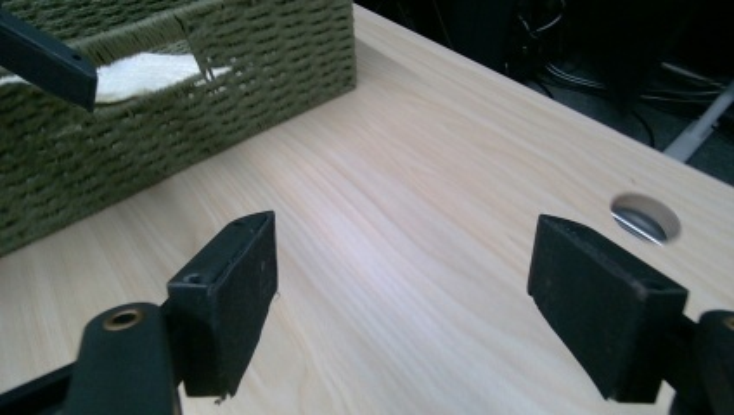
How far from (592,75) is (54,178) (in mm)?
1650

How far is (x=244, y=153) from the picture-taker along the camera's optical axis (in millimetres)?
343

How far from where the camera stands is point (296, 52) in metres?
0.335

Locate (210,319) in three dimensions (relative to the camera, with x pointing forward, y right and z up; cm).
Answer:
(6.5, -2.7, -1.9)

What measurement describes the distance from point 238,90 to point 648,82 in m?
1.335

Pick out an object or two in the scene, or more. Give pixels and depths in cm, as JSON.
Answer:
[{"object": "basket wall", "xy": [172, 104], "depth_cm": 29.1}, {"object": "cloth", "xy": [146, 73], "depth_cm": 39.0}]

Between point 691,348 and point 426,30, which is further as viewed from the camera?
point 426,30

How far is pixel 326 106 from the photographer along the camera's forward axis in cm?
38.4

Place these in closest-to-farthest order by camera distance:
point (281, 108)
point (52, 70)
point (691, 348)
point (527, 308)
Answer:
point (691, 348) → point (52, 70) → point (527, 308) → point (281, 108)

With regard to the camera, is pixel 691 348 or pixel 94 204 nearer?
pixel 691 348

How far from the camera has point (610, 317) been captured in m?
0.071

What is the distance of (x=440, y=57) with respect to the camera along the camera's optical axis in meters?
0.436

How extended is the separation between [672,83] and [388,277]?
171.3cm

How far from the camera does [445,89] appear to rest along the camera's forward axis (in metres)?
0.397

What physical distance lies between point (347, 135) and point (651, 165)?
0.271 m

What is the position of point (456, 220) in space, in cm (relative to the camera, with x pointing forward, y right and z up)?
(29.1, 7.0, -0.9)

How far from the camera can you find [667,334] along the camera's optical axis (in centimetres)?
6.5

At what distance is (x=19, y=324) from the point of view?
0.803ft
